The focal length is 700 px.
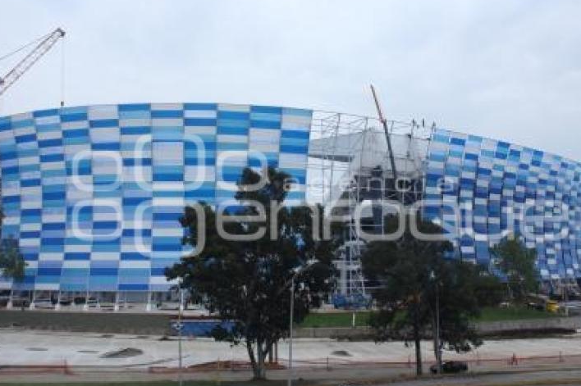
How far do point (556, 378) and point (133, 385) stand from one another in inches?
1045

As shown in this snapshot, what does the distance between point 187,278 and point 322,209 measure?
10.1 meters

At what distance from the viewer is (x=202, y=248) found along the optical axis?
43.3 metres

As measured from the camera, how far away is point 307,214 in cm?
4477

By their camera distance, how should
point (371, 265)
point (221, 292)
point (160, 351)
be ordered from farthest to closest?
point (160, 351) > point (371, 265) > point (221, 292)

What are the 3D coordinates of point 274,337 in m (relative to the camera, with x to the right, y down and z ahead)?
(-1.01, 9.19, 44.32)

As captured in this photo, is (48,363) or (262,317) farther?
(48,363)

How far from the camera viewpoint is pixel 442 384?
42.1 meters

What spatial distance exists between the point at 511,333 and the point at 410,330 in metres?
29.7

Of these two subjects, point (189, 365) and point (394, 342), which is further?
point (394, 342)

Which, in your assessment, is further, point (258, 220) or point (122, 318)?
point (122, 318)

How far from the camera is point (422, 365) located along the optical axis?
55752mm

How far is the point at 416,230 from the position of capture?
51.0 metres

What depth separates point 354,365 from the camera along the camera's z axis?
5551 centimetres

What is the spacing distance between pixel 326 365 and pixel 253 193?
1786 cm

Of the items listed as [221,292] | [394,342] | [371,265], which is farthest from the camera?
[394,342]

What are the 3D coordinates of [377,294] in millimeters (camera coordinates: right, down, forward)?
(6246, 7347, 50158)

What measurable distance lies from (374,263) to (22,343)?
34.7 m

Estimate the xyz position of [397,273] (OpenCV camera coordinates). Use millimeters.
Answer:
(7389, 5556, 47952)

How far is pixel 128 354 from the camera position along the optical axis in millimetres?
58145

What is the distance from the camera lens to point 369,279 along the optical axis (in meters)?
52.9

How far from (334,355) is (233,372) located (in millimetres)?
13699

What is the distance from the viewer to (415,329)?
49011 millimetres
